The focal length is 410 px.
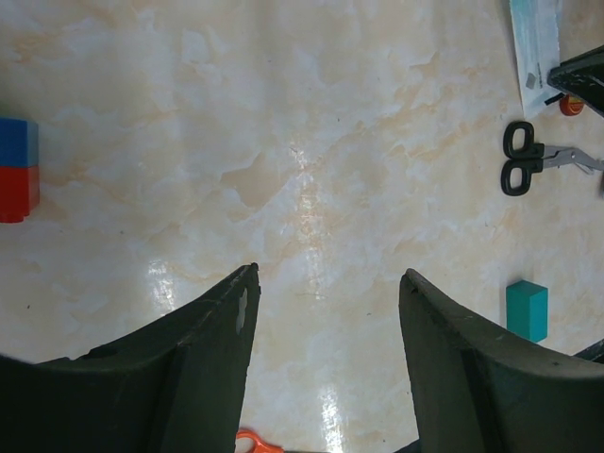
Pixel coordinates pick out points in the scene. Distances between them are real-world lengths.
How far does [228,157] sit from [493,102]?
216 millimetres

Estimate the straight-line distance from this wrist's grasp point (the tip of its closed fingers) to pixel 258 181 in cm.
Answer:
11.4

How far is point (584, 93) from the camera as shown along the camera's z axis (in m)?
0.305

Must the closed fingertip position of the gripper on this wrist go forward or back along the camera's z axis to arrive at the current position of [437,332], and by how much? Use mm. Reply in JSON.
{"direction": "back", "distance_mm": 56}

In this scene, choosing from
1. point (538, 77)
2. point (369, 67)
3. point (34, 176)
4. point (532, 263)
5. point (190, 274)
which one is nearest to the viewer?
point (34, 176)

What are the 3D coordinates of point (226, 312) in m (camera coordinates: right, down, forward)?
(-0.019, 0.022, 0.104)

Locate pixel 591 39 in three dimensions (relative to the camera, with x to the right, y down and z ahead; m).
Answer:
(0.261, -0.169, 0.349)

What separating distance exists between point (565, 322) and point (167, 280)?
1.320ft

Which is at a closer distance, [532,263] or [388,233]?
[388,233]

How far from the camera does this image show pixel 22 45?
19.0 centimetres

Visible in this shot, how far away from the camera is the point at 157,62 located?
0.213m

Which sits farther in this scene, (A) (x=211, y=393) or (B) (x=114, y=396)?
(A) (x=211, y=393)

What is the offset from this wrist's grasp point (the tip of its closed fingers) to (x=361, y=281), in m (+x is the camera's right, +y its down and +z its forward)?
(0.035, 0.020, 0.143)

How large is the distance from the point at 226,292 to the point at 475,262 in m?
0.278

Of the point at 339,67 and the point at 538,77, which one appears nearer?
the point at 339,67

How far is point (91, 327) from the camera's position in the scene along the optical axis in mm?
223

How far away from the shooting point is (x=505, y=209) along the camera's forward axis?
341 millimetres

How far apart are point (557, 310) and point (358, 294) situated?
25.0 centimetres

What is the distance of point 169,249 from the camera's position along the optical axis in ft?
0.763

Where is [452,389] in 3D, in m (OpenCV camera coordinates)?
(0.031, 0.034, 0.082)

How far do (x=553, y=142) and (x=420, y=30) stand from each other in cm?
17.6

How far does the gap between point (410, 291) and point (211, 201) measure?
14.5 cm

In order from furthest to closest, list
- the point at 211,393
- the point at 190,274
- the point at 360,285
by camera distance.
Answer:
1. the point at 360,285
2. the point at 190,274
3. the point at 211,393

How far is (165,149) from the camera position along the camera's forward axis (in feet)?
0.729

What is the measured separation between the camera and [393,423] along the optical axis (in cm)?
33.1

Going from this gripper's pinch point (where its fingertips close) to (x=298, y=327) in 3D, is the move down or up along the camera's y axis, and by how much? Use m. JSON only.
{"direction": "down", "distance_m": 0.049}

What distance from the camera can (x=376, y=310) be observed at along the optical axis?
0.302 meters
